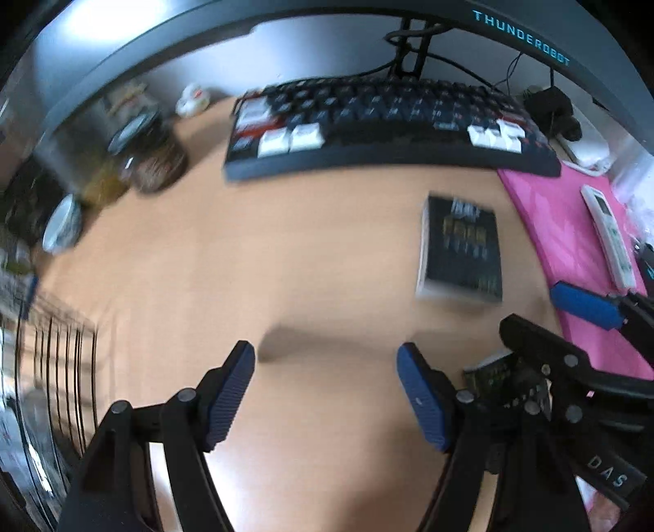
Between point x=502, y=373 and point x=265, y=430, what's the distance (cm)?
About 12.6 cm
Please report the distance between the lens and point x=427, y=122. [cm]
About 15.4 cm
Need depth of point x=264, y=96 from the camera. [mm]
About 178 mm
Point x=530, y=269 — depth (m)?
About 0.132 m
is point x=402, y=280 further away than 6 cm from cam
Yes
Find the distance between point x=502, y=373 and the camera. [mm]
About 98 mm
